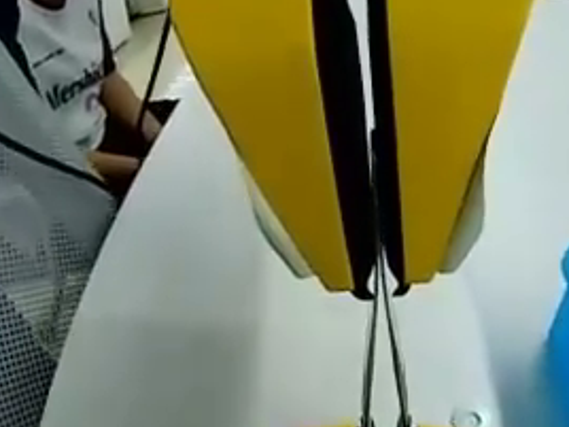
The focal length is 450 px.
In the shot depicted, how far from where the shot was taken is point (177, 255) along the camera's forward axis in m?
0.252

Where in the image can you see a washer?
[466, 421]

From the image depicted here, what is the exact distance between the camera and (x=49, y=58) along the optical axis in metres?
0.652

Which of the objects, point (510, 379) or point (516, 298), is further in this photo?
point (516, 298)

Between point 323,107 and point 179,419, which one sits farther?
point 179,419

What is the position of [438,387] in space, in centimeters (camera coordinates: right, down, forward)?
(6.1, 7.2, 16.7)

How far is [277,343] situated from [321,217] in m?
0.154

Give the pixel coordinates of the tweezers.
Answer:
[387, 368]

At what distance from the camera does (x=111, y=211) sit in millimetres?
297

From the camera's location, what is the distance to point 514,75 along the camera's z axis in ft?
1.250

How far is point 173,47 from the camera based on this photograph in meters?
2.985

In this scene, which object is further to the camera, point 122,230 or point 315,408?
point 122,230

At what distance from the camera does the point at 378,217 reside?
0.202 feet

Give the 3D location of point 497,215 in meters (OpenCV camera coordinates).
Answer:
(0.122, 0.001, 0.238)

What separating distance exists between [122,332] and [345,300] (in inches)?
4.53

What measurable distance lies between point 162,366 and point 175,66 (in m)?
2.741

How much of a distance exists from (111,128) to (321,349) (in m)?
0.814

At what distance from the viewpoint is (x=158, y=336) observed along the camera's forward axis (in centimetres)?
21.0

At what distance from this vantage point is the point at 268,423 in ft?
0.553
